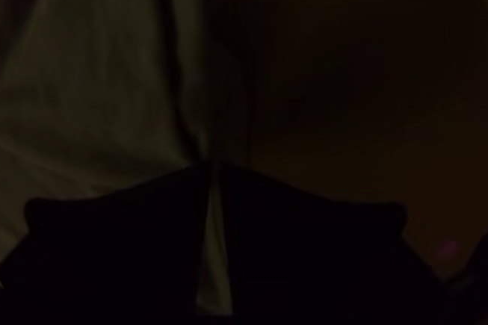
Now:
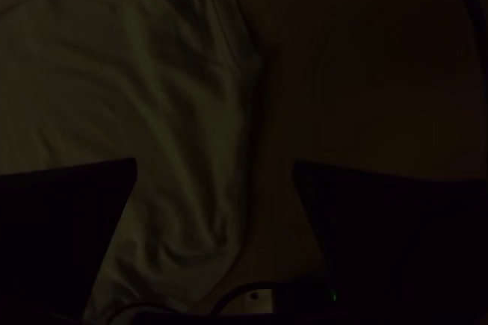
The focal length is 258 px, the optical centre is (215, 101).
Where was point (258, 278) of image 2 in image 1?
out of view
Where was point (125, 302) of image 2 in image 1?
out of view
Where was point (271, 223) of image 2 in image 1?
out of view
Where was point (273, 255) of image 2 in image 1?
out of view
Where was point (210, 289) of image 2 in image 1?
out of view
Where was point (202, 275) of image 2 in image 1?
out of view
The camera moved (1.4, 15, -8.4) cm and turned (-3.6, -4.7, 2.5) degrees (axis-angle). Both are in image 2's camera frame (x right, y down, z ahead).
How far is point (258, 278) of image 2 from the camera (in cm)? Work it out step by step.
Same point in image 1: out of view, so can't triangulate
Depth by eye ~ 19.8 cm
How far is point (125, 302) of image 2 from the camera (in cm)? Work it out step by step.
Same point in image 1: out of view, so can't triangulate
Depth by eye ~ 20.7 cm
